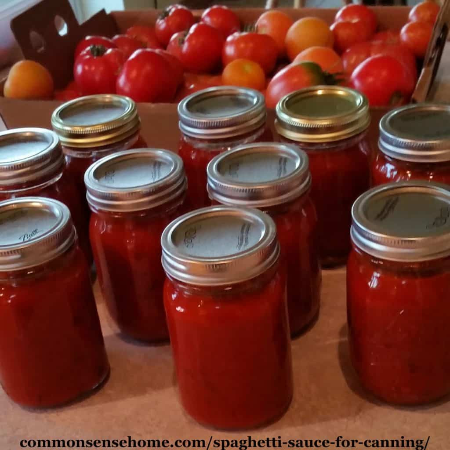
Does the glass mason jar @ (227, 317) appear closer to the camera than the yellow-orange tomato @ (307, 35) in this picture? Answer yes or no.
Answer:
yes
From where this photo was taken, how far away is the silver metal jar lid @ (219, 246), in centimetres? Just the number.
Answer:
63.1
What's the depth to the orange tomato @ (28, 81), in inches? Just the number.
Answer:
37.7
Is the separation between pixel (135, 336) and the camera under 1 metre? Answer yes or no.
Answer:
yes
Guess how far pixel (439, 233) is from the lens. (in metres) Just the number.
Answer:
0.608
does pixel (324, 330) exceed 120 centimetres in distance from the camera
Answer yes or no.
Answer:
no
